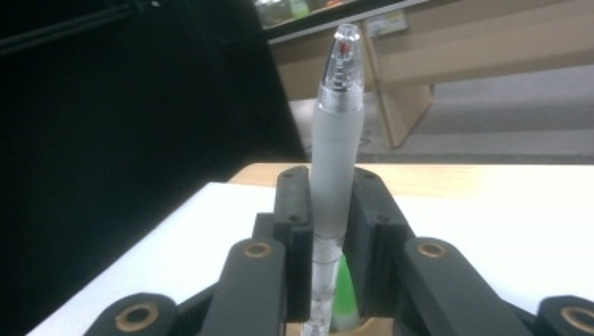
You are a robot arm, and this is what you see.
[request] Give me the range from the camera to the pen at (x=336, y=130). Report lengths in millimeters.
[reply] 76
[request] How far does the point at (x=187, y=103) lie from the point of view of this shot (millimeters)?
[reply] 1126
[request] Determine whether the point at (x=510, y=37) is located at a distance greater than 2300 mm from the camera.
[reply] No.
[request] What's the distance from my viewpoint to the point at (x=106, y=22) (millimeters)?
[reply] 995
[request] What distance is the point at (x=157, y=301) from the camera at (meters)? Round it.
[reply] 0.06
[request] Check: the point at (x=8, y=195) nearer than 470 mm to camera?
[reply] No.
